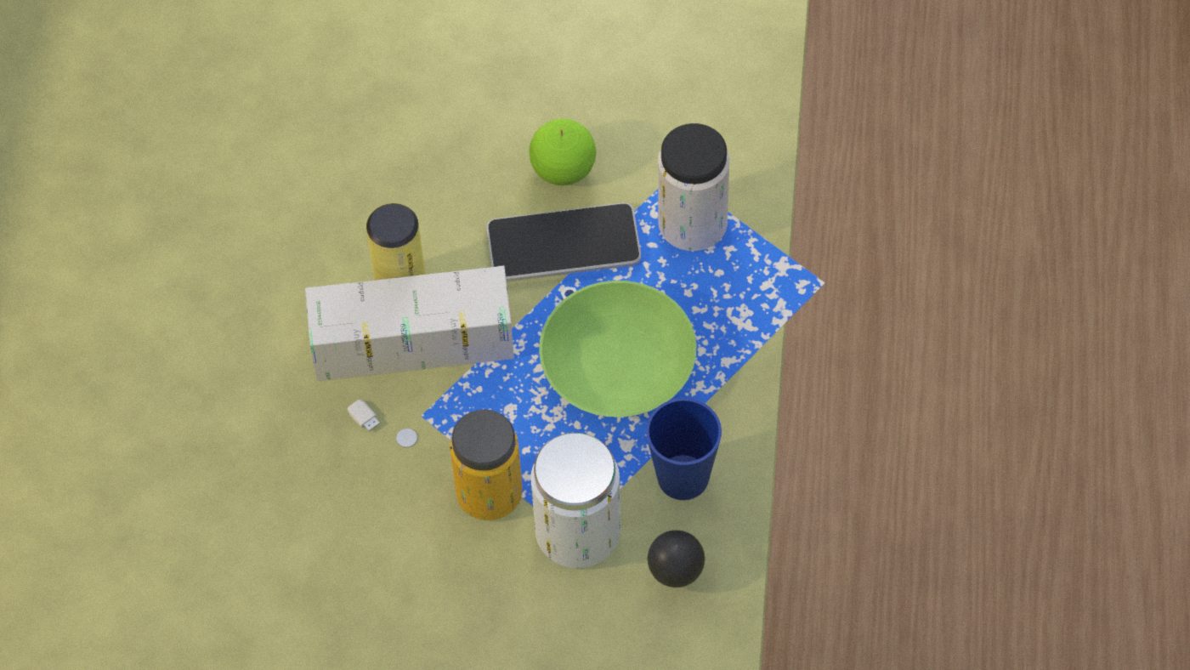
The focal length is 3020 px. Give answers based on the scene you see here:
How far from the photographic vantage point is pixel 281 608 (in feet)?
9.773

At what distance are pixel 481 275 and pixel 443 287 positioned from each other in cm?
4.1

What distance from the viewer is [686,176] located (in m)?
3.053

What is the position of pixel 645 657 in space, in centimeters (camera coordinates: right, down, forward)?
(4.9, 31.5, 294.5)

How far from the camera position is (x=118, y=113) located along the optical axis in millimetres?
3278

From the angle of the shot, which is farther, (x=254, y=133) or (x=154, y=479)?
(x=254, y=133)

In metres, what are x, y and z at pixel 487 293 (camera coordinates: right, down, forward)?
(-0.109, -0.042, 3.068)

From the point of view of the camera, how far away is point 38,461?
306.6cm

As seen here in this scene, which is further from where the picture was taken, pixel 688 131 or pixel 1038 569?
pixel 1038 569

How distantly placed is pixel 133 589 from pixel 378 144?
57.3 centimetres

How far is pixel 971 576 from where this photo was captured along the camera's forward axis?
3803mm

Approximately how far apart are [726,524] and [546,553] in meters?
0.184

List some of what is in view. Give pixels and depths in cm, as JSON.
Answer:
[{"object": "jar", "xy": [486, 465], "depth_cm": 291.9}, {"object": "plug", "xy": [363, 415], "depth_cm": 307.5}]

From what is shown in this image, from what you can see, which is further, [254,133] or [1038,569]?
[1038,569]

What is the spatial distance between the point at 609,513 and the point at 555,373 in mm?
218

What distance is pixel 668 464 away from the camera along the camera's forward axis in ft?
9.672

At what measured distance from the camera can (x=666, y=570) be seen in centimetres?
294.1

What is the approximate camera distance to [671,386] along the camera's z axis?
307.4 cm
